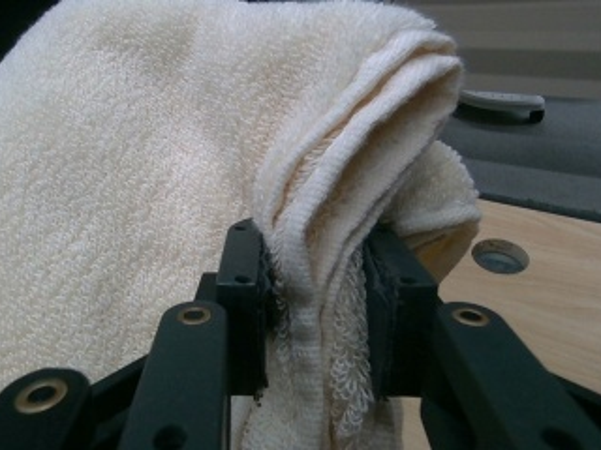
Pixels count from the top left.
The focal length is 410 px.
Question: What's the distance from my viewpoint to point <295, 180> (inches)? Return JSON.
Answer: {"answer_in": 3.0}

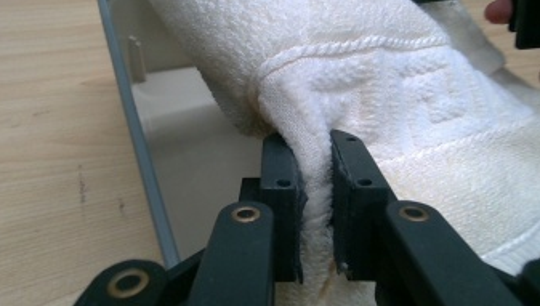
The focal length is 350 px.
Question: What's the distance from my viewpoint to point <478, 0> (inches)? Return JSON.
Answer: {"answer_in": 20.5}

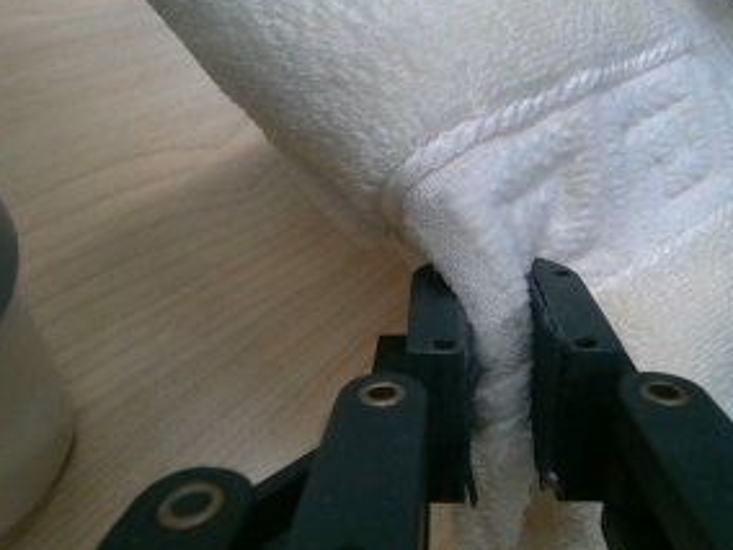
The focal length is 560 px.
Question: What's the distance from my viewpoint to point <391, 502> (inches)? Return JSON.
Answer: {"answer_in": 2.1}

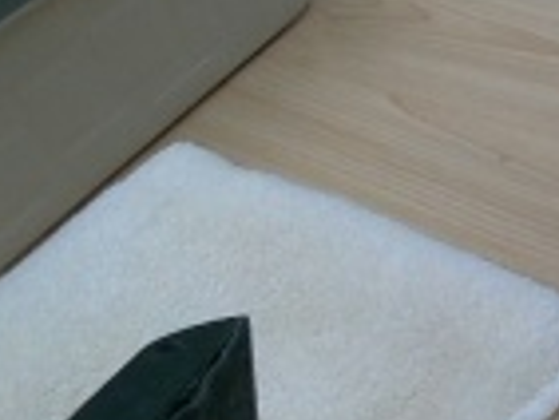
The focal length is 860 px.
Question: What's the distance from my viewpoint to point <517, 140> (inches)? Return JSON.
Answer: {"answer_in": 11.5}

